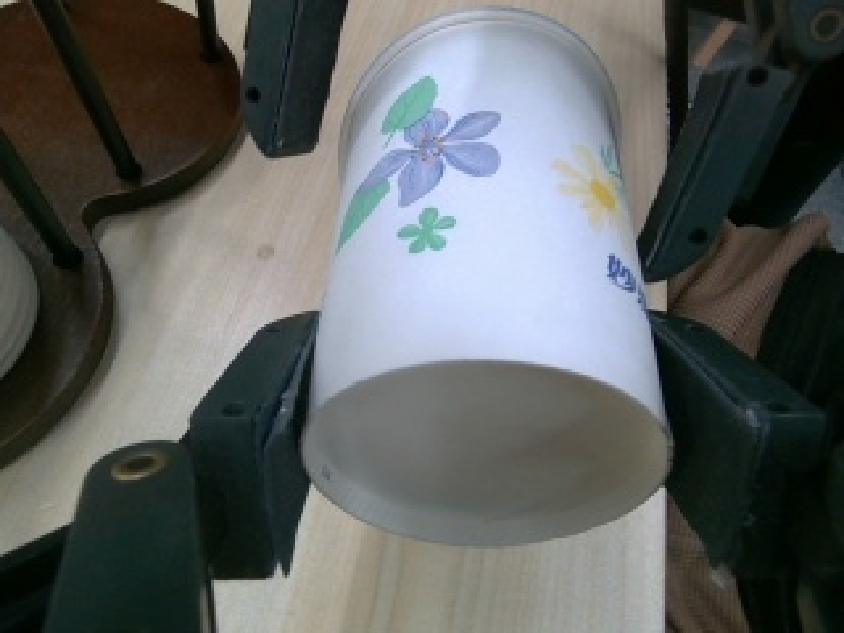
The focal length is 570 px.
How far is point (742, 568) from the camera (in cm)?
6.6
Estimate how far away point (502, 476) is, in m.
0.077
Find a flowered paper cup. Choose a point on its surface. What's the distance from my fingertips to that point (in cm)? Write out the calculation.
Where the fingertips would meet: pixel (477, 349), depth ~ 11.2 cm
Flowered paper cup: pixel (483, 441), depth ~ 7.1 cm
Ahead = object depth - fingertip depth = 7.1 - 11.2 = -4.1 cm
Right of the fingertips ~ -0.3 cm
Down from the fingertips ~ 0.9 cm
Distance = sqrt(ahead**2 + right**2 + down**2) = sqrt((-4.1)**2 + (-0.3)**2 + 0.9**2) = 4.2 cm
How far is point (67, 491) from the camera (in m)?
0.156
